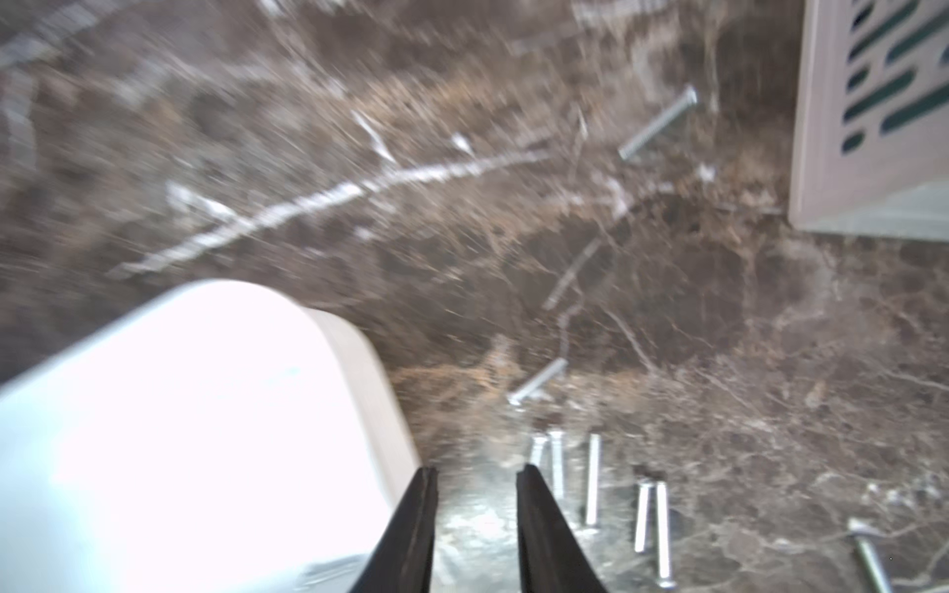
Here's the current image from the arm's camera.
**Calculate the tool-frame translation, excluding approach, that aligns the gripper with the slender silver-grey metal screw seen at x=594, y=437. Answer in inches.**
2.4 in to the right; 1.7 in down.

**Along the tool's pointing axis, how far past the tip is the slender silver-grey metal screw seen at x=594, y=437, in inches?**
2.2 in.

